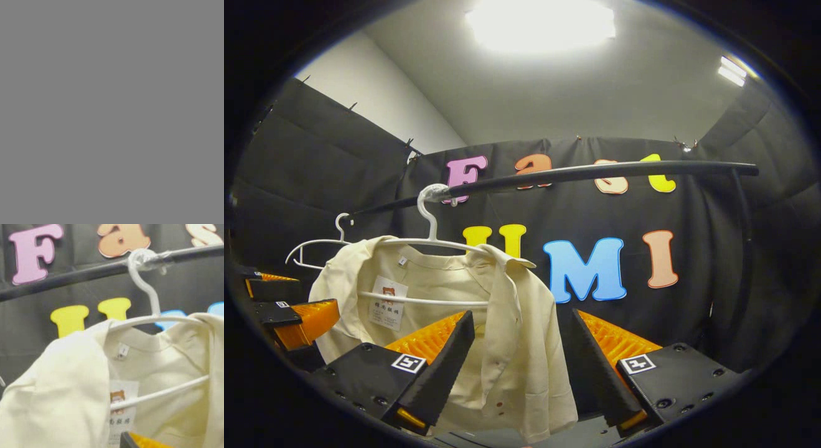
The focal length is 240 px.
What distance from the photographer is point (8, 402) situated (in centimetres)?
18.9

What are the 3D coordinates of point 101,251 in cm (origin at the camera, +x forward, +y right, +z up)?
(99.0, -3.4, 42.0)

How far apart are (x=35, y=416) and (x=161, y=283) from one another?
2.647 feet

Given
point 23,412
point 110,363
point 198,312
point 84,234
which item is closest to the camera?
point 23,412

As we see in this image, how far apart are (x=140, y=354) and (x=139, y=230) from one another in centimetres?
90.5

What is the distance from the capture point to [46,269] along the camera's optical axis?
3.285 feet

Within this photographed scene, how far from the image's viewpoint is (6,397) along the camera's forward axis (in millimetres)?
191

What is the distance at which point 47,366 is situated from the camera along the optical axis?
0.654 ft

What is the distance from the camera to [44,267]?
1.000 metres

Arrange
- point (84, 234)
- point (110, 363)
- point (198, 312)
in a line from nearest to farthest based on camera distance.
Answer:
point (110, 363) < point (198, 312) < point (84, 234)

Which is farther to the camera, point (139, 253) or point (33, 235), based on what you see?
point (33, 235)

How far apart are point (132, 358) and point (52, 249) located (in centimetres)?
92.4

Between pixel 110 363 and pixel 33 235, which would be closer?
pixel 110 363

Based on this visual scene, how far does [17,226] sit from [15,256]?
0.737ft

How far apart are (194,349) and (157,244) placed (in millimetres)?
801

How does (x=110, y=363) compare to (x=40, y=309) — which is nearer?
(x=110, y=363)

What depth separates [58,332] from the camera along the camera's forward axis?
89.4 centimetres

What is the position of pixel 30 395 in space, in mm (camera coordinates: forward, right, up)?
(189, -67, -59)

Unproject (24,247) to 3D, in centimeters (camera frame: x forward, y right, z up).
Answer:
(102.5, -41.2, 49.5)

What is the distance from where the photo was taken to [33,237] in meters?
1.031

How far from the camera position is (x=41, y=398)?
18.7 centimetres

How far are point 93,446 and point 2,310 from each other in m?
0.911

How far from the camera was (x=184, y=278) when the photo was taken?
878 mm
